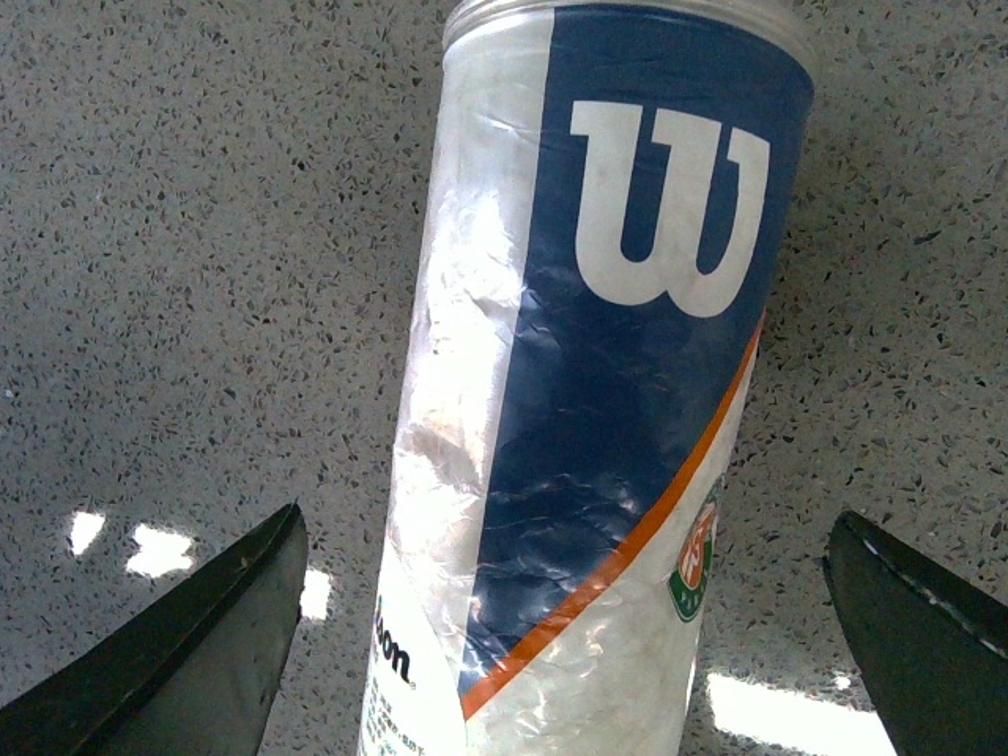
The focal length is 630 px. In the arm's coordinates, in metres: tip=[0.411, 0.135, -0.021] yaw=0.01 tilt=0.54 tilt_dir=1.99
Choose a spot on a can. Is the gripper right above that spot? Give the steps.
Can: at (599, 396)
Where the gripper would land: (554, 525)
Error right in the picture ≈ 0.006 m
Error up in the picture ≈ 0.021 m
Picture right, in the arm's axes = (cos(yaw), sin(yaw)) = (cos(0.01), sin(0.01)) = (1.000, 0.010)
Picture up, in the arm's axes = (-sin(yaw), cos(yaw)) = (-0.010, 1.000)
Move = error right × picture right + error up × picture up = 0.006 × (1.000, 0.010) + 0.021 × (-0.010, 1.000) = (0.006, 0.021) m
New position = tip + move = (0.411, 0.135) + (0.006, 0.021) = (0.417, 0.156) m
Length of the move = √(0.006² + 0.021²) = 0.022 m
Lined up (within 0.02 m)? 0.022 ≥ 0.02, so no
